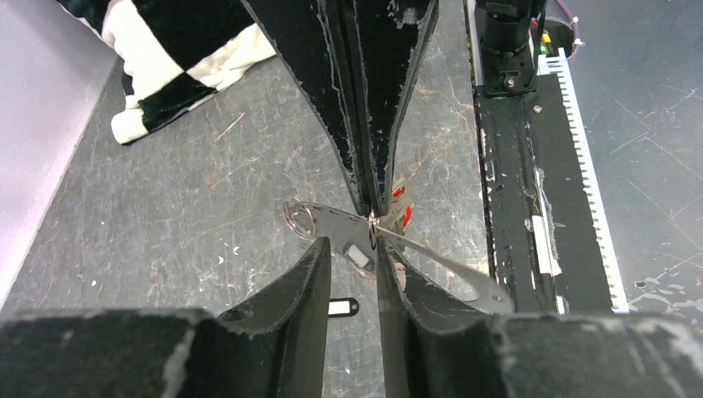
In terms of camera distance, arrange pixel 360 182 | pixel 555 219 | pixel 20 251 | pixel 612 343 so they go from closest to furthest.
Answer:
pixel 612 343, pixel 360 182, pixel 555 219, pixel 20 251

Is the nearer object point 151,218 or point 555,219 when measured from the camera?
point 555,219

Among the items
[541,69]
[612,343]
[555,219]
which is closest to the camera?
[612,343]

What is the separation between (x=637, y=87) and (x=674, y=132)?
77 mm

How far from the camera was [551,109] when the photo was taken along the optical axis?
48.2 cm

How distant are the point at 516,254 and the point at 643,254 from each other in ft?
0.426

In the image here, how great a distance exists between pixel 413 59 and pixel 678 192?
47.8 cm

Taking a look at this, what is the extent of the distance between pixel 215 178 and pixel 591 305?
1.702 feet

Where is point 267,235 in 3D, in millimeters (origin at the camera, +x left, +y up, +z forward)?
(123, -48, 492)

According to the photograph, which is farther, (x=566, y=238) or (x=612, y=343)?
(x=566, y=238)

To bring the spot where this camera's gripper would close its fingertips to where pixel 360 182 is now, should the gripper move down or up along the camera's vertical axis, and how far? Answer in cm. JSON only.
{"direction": "up", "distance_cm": 2.4}

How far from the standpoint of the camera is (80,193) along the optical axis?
1.972ft

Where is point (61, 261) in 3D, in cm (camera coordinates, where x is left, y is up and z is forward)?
(45.5, -9.5, 54.7)

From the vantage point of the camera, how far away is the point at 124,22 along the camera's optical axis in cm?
54.1

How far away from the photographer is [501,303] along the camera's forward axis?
1.291 feet

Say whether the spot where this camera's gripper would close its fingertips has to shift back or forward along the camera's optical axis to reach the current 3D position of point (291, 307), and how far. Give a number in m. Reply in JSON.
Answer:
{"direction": "back", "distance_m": 0.068}

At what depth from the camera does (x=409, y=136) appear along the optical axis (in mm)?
514

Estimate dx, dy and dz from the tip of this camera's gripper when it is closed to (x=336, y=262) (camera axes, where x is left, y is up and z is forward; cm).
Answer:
(2.5, -6.0, 30.6)

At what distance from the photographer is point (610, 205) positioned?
0.414 meters

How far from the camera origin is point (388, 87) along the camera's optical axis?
0.088 meters

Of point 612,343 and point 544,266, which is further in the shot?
point 544,266

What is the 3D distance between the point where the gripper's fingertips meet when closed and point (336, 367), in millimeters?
306

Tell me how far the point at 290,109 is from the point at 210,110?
150 mm

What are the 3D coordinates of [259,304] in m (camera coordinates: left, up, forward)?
(0.022, -0.024, 0.083)

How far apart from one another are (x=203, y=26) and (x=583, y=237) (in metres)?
0.610

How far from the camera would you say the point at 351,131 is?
0.100m

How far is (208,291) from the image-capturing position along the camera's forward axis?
47.4 centimetres
